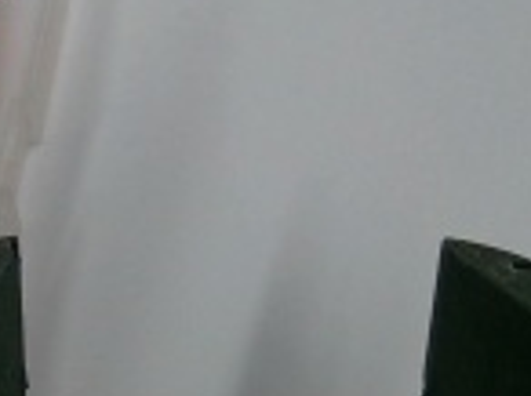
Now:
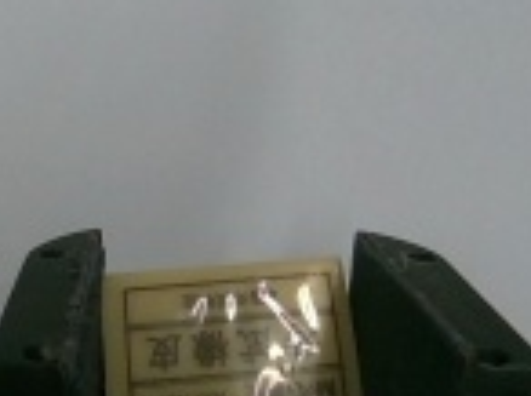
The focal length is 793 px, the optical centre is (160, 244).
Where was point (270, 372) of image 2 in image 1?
out of view
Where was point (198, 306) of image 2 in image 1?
out of view
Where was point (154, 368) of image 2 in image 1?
out of view
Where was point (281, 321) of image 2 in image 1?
out of view
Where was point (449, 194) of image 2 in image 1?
out of view
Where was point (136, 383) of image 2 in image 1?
out of view
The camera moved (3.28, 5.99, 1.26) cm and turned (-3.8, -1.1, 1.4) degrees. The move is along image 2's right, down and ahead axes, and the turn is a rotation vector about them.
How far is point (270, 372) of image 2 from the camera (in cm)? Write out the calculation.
In image 1: out of view, so can't triangulate
Depth ≈ 9.5 cm
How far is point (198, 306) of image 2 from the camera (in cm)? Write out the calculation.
In image 1: out of view, so can't triangulate
Depth ≈ 9.6 cm
